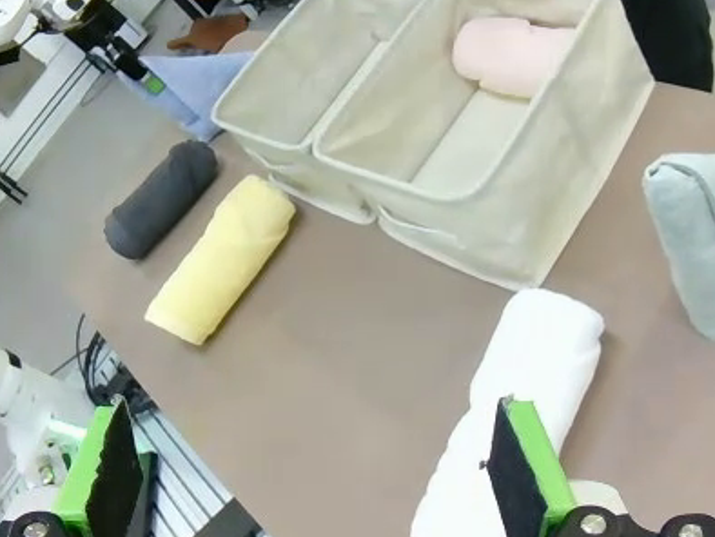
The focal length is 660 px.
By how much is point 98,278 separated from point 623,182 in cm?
80.7

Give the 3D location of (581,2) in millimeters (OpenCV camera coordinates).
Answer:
(228, -261, 597)

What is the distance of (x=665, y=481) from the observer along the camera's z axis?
0.445 meters

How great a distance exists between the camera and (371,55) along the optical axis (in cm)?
91.5

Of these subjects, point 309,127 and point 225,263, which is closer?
point 225,263

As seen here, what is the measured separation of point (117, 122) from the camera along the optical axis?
3589 millimetres

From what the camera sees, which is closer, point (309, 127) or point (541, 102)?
point (541, 102)

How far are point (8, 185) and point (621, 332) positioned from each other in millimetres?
4189

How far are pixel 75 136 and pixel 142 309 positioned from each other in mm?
3410

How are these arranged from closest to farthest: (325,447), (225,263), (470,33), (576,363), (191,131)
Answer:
1. (576,363)
2. (325,447)
3. (470,33)
4. (225,263)
5. (191,131)

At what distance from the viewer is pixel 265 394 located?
0.705 m

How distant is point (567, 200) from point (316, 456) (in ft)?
1.108

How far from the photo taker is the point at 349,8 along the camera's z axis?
87.2 cm

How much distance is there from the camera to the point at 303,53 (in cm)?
85.9

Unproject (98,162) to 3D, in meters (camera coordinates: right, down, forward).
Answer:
(-1.431, -0.586, 3.436)

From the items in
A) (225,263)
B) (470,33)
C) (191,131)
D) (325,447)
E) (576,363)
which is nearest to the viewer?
(576,363)

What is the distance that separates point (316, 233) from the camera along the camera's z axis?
31.13 inches

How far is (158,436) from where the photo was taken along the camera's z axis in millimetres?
975

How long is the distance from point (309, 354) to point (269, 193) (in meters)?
0.206

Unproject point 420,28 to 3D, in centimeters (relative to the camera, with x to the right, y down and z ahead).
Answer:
(7.1, -25.9, 68.1)

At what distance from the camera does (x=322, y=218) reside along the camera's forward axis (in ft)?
2.618

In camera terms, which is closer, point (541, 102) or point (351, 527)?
point (541, 102)

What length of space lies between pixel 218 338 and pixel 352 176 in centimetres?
30.3
